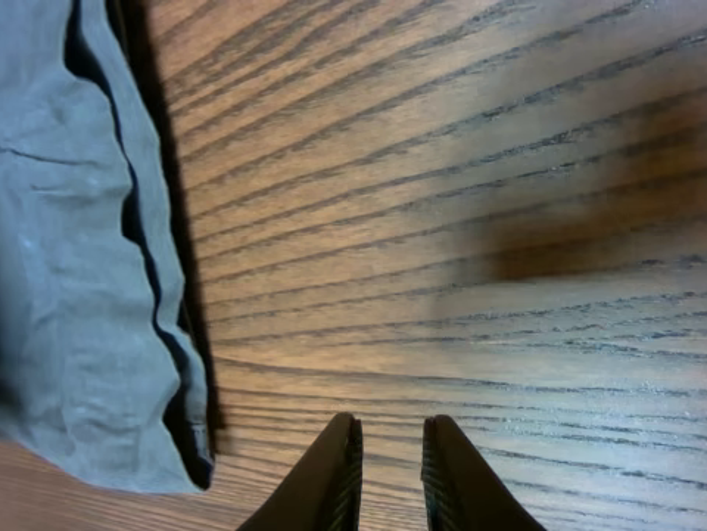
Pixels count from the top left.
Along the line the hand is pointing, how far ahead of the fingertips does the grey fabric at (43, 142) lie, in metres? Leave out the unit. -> 0.090
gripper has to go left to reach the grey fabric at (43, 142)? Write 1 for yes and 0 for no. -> 1
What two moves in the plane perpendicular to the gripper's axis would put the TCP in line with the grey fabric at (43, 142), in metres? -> 0.118 to the left, 0.042 up
